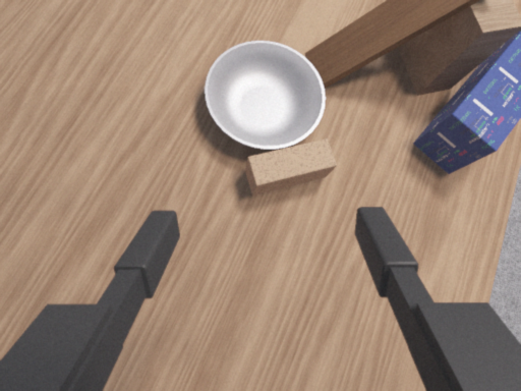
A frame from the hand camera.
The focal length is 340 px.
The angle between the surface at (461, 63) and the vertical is 0°.
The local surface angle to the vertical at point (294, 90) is 58°.
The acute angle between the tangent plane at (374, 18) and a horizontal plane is 43°.
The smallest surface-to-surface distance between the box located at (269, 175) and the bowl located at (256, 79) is 4 mm.
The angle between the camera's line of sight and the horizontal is 74°.
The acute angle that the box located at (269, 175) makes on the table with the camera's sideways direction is 17°.
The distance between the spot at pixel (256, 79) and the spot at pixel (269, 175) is 162 mm.
